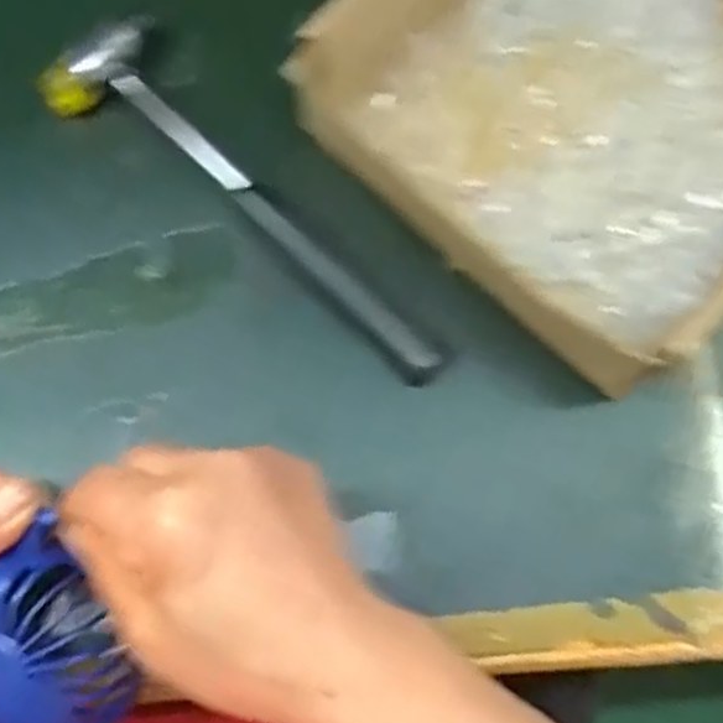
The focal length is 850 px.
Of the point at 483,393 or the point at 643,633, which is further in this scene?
the point at 483,393

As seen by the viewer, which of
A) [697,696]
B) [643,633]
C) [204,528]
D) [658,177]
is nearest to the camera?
[204,528]

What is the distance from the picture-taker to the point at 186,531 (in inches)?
10.14

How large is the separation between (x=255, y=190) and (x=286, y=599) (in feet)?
0.705

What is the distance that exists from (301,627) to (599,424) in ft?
0.667

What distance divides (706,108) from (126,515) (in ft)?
1.083

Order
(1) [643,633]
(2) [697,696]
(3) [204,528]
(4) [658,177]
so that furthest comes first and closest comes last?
(2) [697,696]
(4) [658,177]
(1) [643,633]
(3) [204,528]

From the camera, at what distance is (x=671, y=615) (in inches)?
14.81

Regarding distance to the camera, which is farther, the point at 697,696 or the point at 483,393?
the point at 697,696

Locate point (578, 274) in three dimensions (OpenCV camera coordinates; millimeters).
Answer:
(101, -40, 409)

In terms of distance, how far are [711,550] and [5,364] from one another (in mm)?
340

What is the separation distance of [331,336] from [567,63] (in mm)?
177

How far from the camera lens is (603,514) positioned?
40.3 cm

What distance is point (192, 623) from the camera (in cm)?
25.4

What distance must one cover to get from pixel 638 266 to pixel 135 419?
245 mm

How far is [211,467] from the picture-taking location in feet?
0.901

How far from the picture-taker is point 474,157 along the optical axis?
1.388 ft

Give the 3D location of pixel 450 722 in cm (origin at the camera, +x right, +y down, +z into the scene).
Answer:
(2.9, 11.9, 27.6)

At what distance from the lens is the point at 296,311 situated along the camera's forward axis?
41.7cm

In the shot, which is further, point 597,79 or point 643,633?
point 597,79

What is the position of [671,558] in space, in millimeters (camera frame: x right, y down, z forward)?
(140, 91, 392)

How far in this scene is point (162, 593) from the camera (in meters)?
0.260

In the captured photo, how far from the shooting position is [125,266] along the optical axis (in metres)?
0.408
